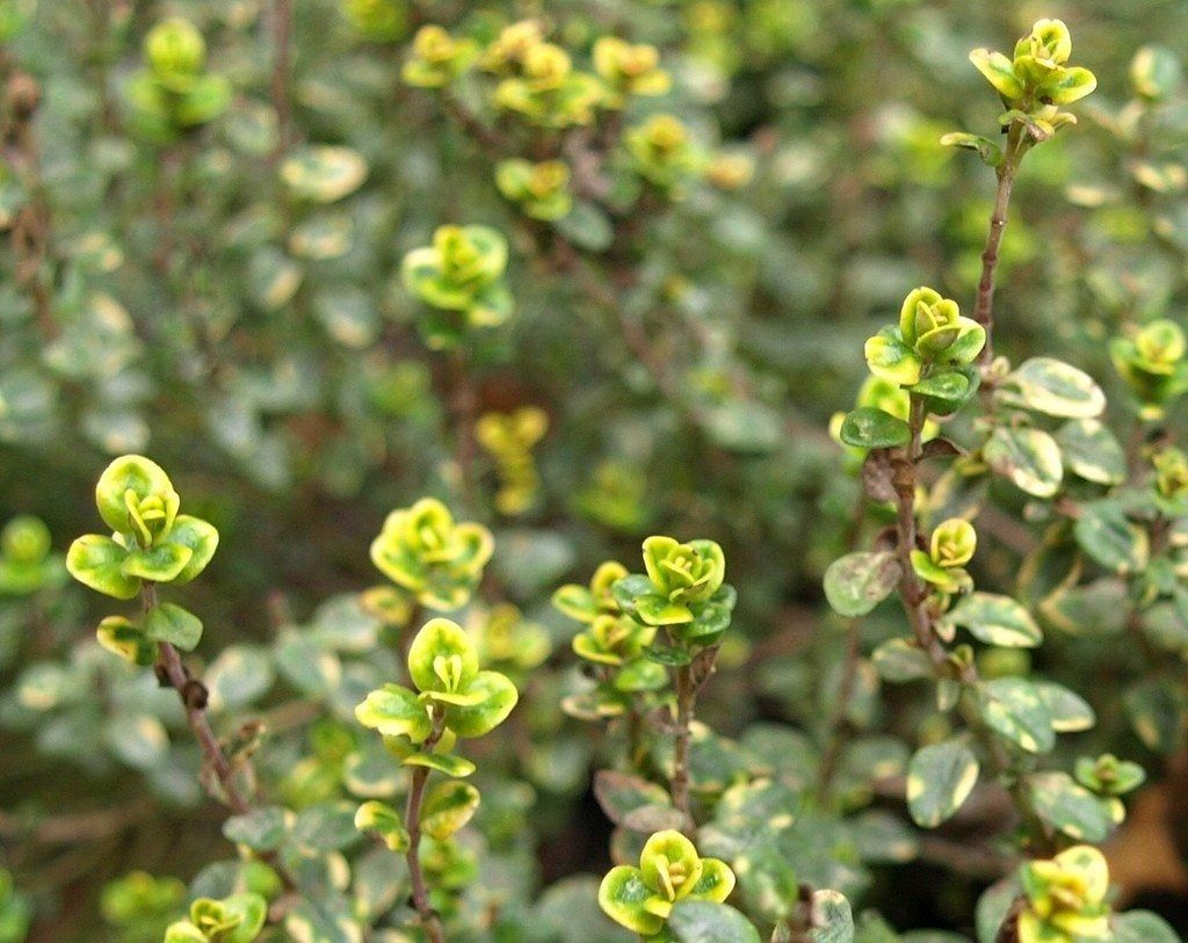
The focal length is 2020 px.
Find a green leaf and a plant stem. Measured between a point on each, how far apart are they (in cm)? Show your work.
Green leaf: pixel (1051, 390), depth ≈ 17.1 cm
Plant stem: pixel (928, 628), depth ≈ 17.0 cm
Gap across the image ≈ 2.3 cm
Depth gap = 17.1 − 17.0 = 0.1 cm
Straight-line distance = √(gap across the image² + depth gap²) = √(2.3² + 0.1²) = 2.3 cm
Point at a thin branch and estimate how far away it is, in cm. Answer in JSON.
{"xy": [997, 236], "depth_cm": 16.0}
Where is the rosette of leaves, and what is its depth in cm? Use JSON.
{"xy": [143, 557], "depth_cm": 15.7}
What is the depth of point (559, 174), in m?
0.210
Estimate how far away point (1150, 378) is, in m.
0.185
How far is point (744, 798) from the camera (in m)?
0.177
